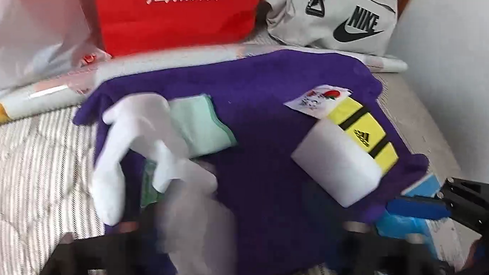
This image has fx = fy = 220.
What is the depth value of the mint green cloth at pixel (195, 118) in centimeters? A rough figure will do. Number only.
20
